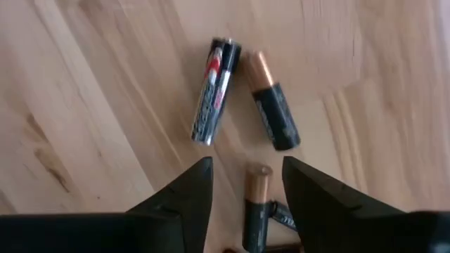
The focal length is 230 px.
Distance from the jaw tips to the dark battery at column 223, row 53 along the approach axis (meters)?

Around 0.015 m.

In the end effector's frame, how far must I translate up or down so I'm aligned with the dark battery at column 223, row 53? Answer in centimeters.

5.1 cm up.

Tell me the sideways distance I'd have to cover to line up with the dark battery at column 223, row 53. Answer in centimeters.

1.3 cm to the left.

